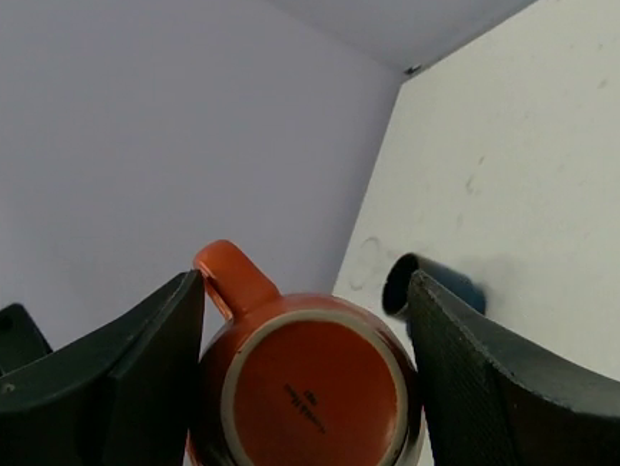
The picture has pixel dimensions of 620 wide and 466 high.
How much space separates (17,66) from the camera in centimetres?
79.9

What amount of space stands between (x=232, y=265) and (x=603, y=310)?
351 millimetres

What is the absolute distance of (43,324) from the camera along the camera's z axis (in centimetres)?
79.2

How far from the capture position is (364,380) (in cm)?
11.5

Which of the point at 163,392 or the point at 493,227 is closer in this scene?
the point at 163,392

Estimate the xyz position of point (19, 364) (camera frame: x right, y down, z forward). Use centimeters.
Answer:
(-13.8, 6.2, 26.9)

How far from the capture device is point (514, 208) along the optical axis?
0.54m

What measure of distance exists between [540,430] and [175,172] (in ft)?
2.78

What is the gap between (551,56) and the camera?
57.5cm

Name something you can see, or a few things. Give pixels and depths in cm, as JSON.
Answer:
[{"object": "orange-red cup", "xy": [308, 400], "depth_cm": 11.3}]

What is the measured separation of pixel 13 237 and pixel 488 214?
2.079ft

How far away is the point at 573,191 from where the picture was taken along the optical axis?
475 mm

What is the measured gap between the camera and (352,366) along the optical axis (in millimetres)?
115

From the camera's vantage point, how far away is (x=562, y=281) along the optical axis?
1.477 ft

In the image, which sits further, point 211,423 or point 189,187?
point 189,187

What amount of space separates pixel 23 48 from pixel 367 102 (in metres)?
0.55

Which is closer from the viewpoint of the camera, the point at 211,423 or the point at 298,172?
the point at 211,423

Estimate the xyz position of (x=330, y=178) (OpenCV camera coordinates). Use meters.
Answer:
(0.034, -0.093, 0.954)
